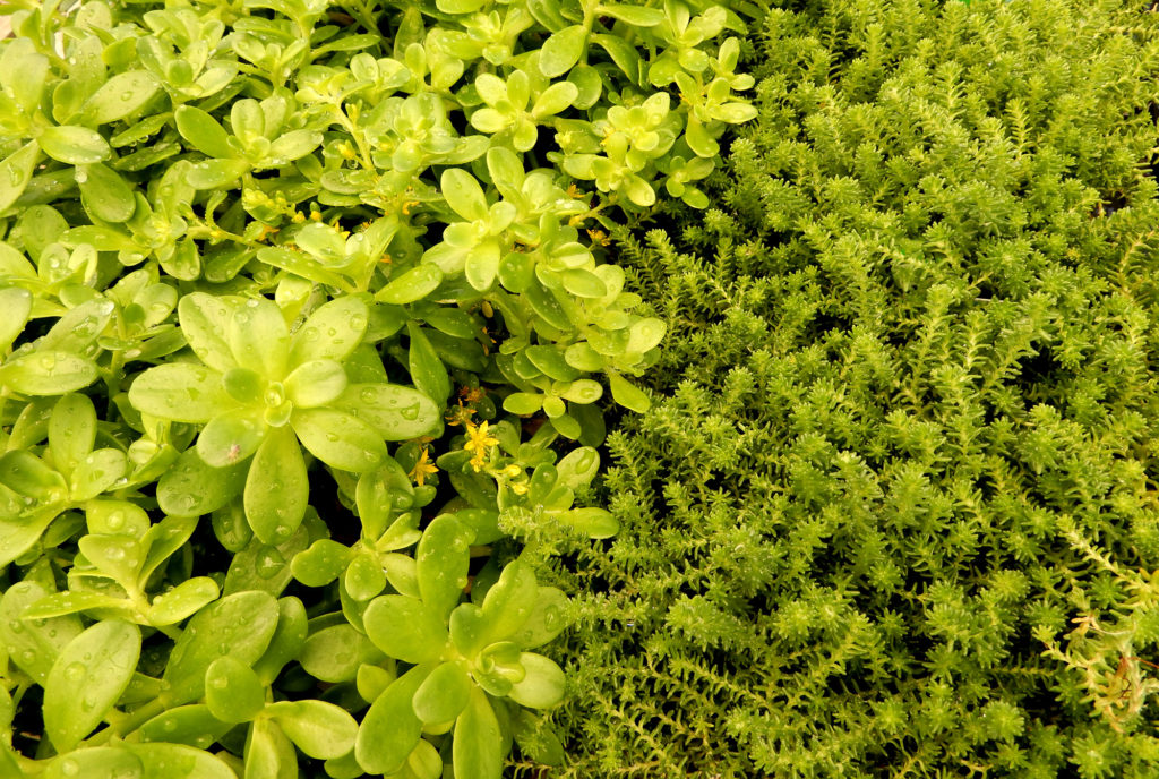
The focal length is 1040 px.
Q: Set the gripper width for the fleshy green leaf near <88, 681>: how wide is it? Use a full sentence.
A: Width-wise, the fleshy green leaf near <88, 681> comes in at 13 millimetres.
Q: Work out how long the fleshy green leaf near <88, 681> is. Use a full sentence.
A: The estimated length of the fleshy green leaf near <88, 681> is 24 millimetres.
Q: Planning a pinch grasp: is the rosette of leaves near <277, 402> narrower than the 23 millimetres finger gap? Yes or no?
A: no
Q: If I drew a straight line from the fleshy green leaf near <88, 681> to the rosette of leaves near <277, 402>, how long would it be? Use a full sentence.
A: The straight-line distance between the fleshy green leaf near <88, 681> and the rosette of leaves near <277, 402> is 57 millimetres.
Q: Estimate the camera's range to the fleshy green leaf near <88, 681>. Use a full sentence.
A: The camera is separated from the fleshy green leaf near <88, 681> by 180 millimetres.
